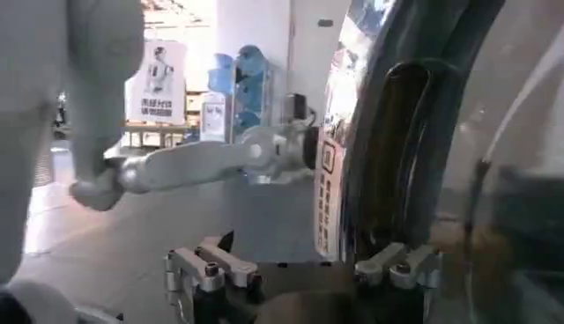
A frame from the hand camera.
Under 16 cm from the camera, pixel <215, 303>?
yes
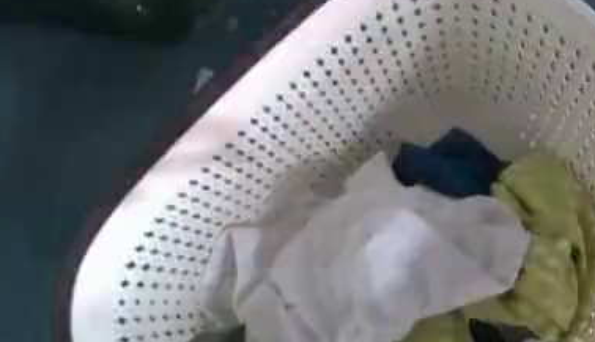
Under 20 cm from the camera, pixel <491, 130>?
no
